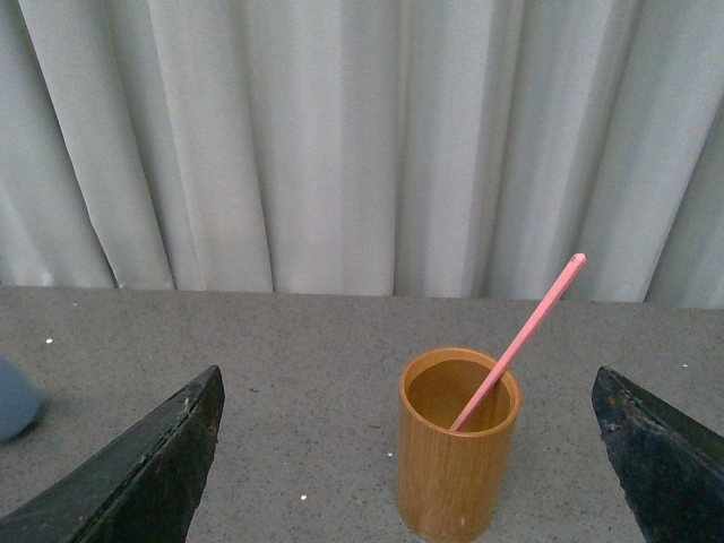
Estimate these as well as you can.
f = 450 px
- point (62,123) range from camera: 51 cm
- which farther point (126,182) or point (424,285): point (424,285)
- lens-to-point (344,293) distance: 64 cm
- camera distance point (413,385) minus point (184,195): -23 cm
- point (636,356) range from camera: 53 cm
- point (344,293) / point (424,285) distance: 12 cm
